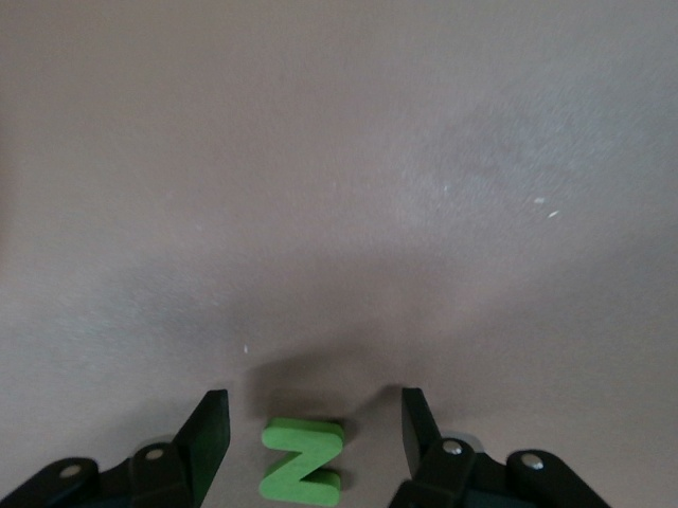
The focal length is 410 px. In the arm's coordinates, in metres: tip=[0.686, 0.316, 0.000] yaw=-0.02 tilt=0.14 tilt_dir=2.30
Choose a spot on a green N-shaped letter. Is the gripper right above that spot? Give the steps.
Green N-shaped letter: pixel (303, 473)
Spot straight below the gripper: (315, 402)
Gap right in the picture ≈ -0.004 m
Gap up in the picture ≈ -0.026 m
Picture right, in the arm's axes = (cos(yaw), sin(yaw)) = (cos(-0.02), sin(-0.02)) = (1.000, -0.020)
Picture up, in the arm's axes = (-sin(yaw), cos(yaw)) = (0.020, 1.000)
Move = gap right · picture right + gap up · picture up = -0.004 · (1.000, -0.020) + (-0.026) · (0.020, 1.000) = (-0.005, -0.026) m
Goal = tip + move = (0.686, 0.316) + (-0.005, -0.026) = (0.681, 0.290) m
Distance to move = √((-0.005)² + (-0.026)²) = 0.026 m
Lined up (within 0.02 m)? 0.026 ≥ 0.02, so no
